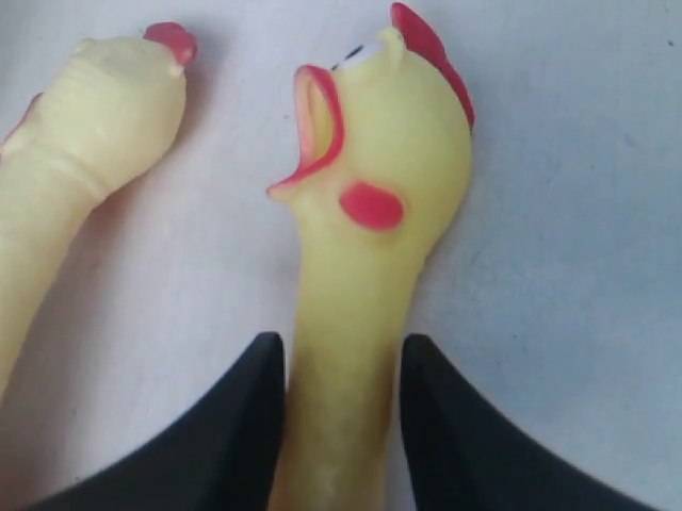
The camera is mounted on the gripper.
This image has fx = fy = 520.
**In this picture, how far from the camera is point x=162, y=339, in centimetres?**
15.7 cm

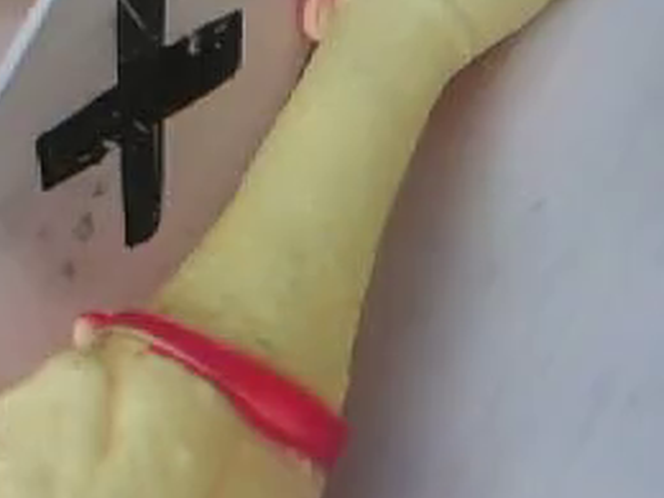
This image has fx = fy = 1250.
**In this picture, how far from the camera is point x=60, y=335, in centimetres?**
24.9 cm

